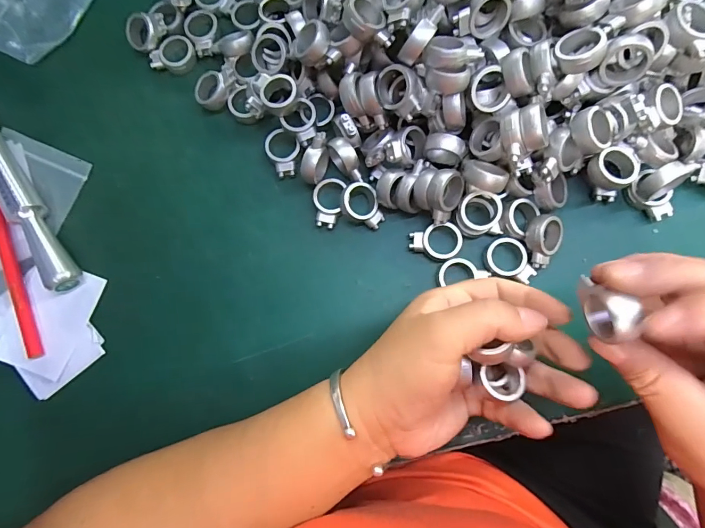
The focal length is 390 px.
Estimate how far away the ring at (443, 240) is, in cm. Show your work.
Edge pixels: (408, 243), (463, 243)
True size ≈ 3.7 cm
Apparent size = 463 − 408 = 55 px
Distance = focal length × true size / apparent size = 390 × 3.7 / 55 = 26.2 cm
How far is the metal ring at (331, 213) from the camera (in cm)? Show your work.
Edge pixels: (331, 177), (323, 226)
True size ≈ 3.4 cm
Apparent size = √((331 − 323)² + (226 − 177)²) = 50 px
Distance = focal length × true size / apparent size = 390 × 3.4 / 50 = 26.5 cm
